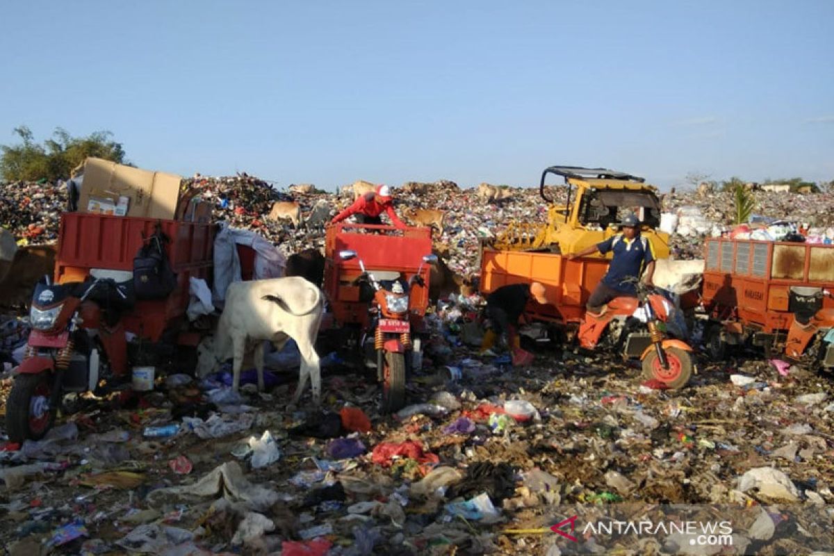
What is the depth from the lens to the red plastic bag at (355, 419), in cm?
550.0
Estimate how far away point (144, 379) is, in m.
6.168
